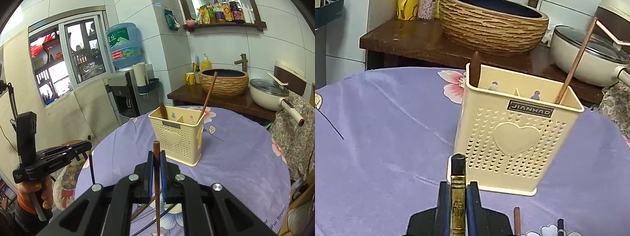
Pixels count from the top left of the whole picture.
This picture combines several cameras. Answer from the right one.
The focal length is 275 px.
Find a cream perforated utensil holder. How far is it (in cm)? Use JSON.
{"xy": [512, 134], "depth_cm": 32.0}
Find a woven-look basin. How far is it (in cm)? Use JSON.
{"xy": [493, 21], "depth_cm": 75.5}
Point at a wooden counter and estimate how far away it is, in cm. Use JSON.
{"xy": [412, 39], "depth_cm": 84.3}
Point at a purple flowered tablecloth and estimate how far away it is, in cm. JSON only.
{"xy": [350, 169], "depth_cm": 35.7}
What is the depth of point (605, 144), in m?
0.511
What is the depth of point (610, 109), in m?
0.807
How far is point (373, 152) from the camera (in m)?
0.394
